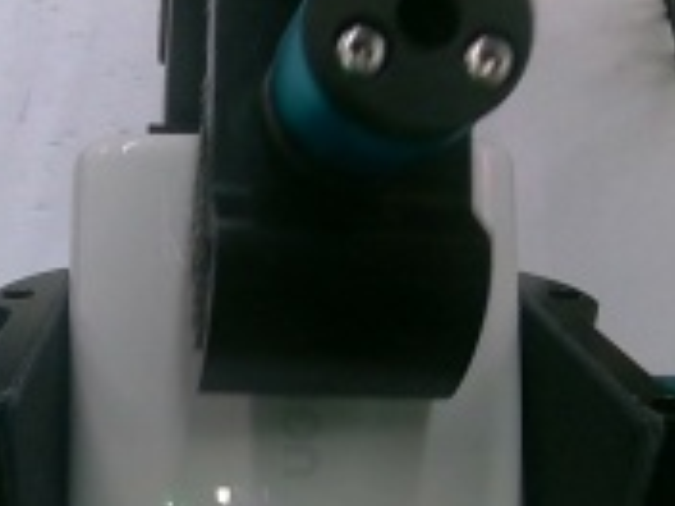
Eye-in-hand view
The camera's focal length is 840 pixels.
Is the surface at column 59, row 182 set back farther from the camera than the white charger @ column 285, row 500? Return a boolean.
True

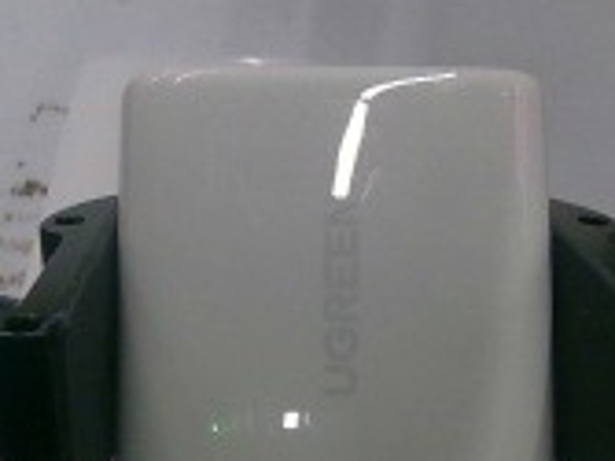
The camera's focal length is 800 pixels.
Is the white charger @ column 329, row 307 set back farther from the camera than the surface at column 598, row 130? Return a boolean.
False

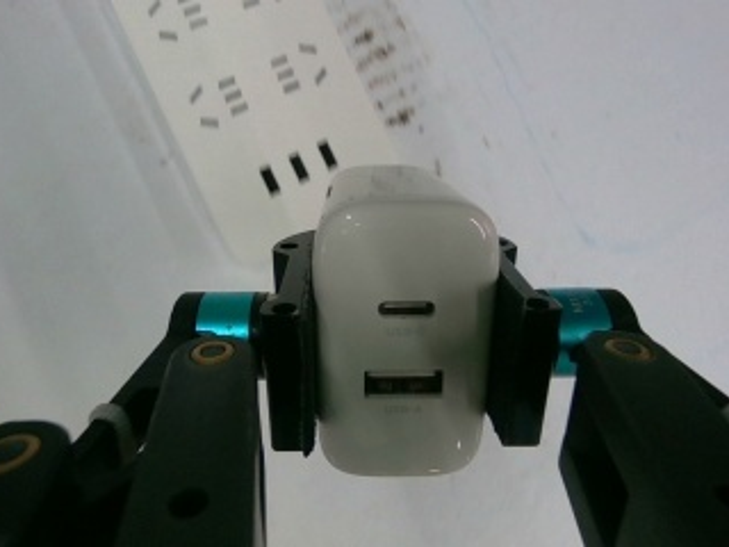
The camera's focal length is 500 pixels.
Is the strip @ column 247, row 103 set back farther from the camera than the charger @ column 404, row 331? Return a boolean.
True

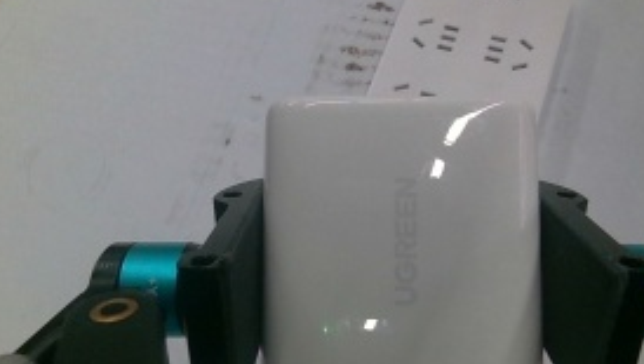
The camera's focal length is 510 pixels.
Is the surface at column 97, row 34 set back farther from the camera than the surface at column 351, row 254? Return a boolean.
True

